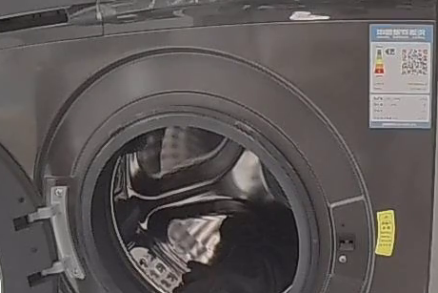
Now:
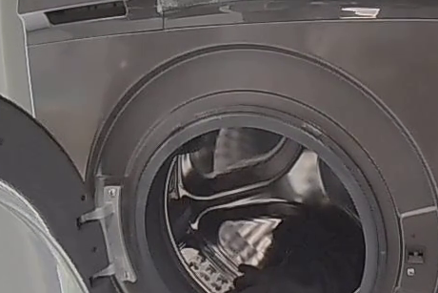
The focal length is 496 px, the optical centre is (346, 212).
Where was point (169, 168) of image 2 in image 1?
[113, 168]
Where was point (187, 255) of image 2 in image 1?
[136, 253]
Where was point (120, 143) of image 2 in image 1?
[64, 145]
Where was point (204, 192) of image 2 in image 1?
[151, 191]
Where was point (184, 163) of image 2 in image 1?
[131, 164]
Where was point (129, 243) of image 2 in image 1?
[77, 242]
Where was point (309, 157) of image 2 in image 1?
[251, 156]
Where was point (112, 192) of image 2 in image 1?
[59, 192]
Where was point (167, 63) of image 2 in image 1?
[107, 67]
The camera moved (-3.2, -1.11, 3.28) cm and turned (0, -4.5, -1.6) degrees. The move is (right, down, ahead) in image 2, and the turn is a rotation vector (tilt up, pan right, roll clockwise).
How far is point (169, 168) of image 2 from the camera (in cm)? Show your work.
Match in image 1: (113, 168)
Lens distortion: too large to triangulate
Depth by eye ≈ 58.3 cm
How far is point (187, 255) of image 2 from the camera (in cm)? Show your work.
Match in image 1: (136, 253)
Lens distortion: too large to triangulate
Depth by eye ≈ 65.8 cm
